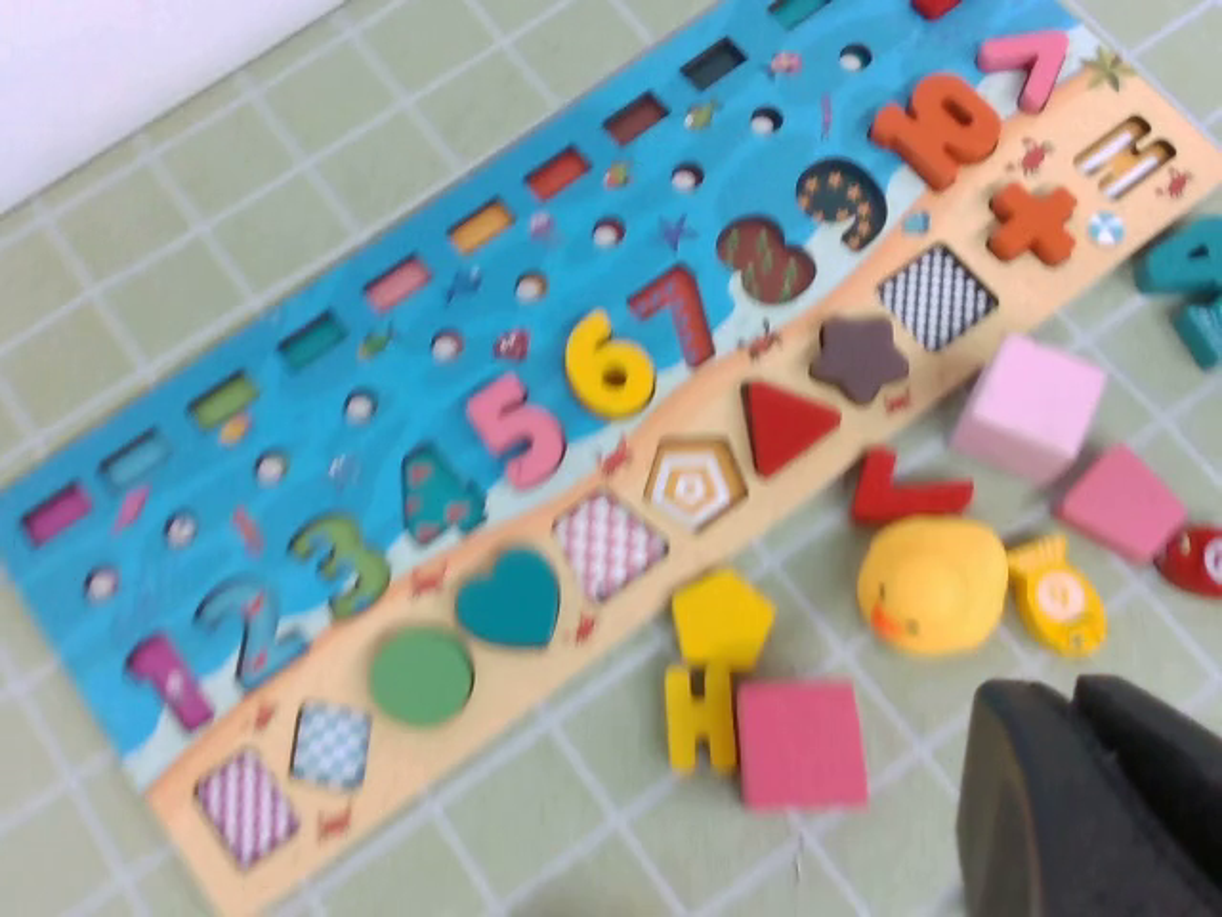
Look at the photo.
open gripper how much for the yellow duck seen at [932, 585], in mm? Approximately 48 millimeters.
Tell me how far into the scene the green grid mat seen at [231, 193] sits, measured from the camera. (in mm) Approximately 468 millimeters.
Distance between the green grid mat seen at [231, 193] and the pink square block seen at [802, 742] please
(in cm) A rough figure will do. Approximately 31 centimeters.
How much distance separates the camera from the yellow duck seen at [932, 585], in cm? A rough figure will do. Approximately 36 centimeters.
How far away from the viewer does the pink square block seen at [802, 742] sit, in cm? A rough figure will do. Approximately 36 centimeters.
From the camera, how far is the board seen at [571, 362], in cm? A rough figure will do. Approximately 42 centimeters.
